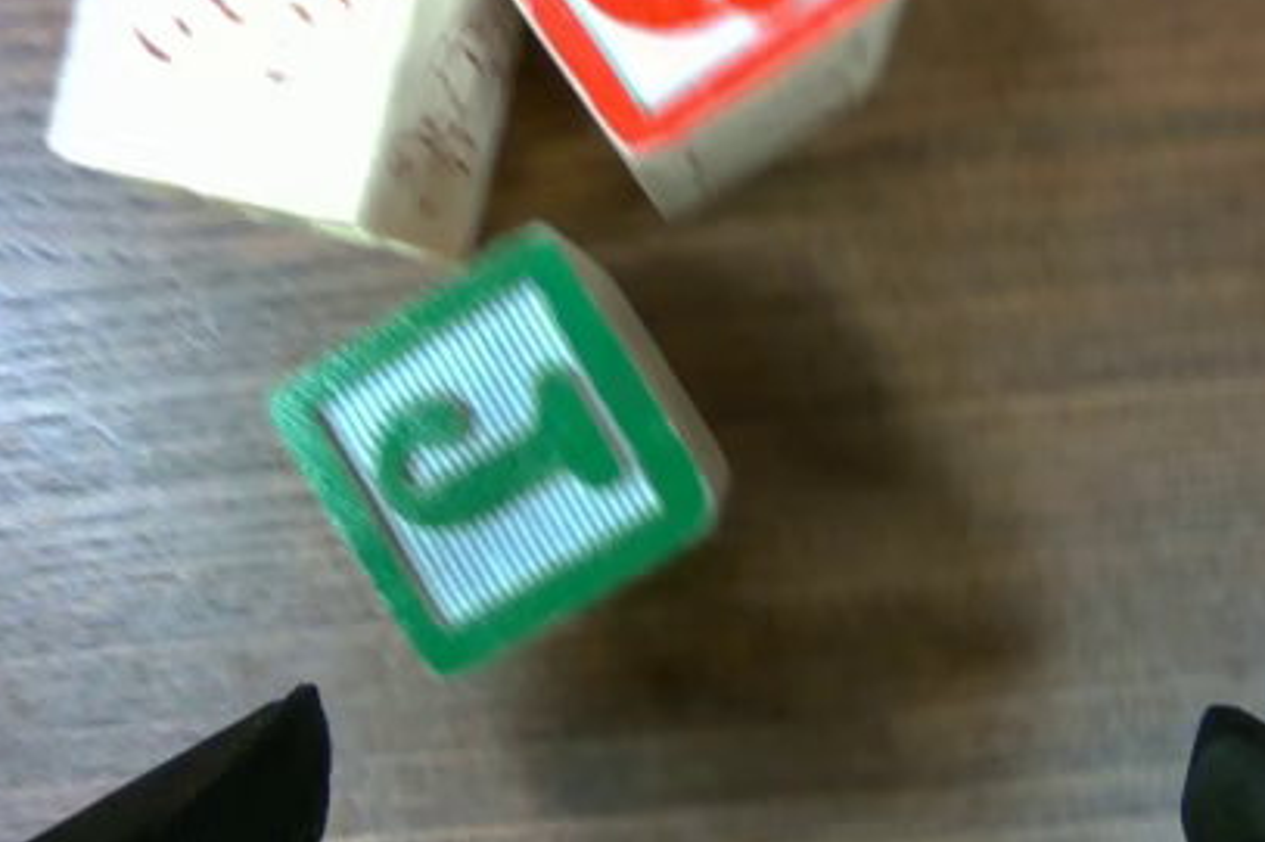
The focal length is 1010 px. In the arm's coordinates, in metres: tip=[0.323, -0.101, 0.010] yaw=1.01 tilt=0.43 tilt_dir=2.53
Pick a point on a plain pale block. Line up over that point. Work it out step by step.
Plain pale block: at (293, 26)
Going straight down, the gripper lands at: (753, 688)
Error right in the image ≈ -0.040 m
Error up in the image ≈ 0.066 m
Image right, in the arm's axes = (cos(yaw), sin(yaw)) = (cos(1.01), sin(1.01)) = (0.532, 0.847)
Image up, in the arm's axes = (-sin(yaw), cos(yaw)) = (-0.847, 0.532)
Move = error right × image right + error up × image up = -0.040 × (0.532, 0.847) + 0.066 × (-0.847, 0.532) = (-0.077, 0.001) m
Goal = tip + move = (0.323, -0.101) + (-0.077, 0.001) = (0.246, -0.100) m
Distance to move = √((-0.077)² + 0.001²) = 0.077 m
Lined up already (within 0.02 m)? 0.077 ≥ 0.02, so no
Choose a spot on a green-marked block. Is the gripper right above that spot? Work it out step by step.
Green-marked block: at (495, 433)
Going straight down, the gripper lands at: (753, 688)
Error right in the image ≈ -0.023 m
Error up in the image ≈ 0.031 m
Image right, in the arm's axes = (cos(yaw), sin(yaw)) = (cos(1.01), sin(1.01)) = (0.532, 0.847)
Image up, in the arm's axes = (-sin(yaw), cos(yaw)) = (-0.847, 0.532)
Move = error right × image right + error up × image up = -0.023 × (0.532, 0.847) + 0.031 × (-0.847, 0.532) = (-0.038, -0.003) m
Goal = tip + move = (0.323, -0.101) + (-0.038, -0.003) = (0.285, -0.104) m
Distance to move = √((-0.038)² + (-0.003)²) = 0.038 m
Lined up (within 0.02 m)? 0.038 ≥ 0.02, so no
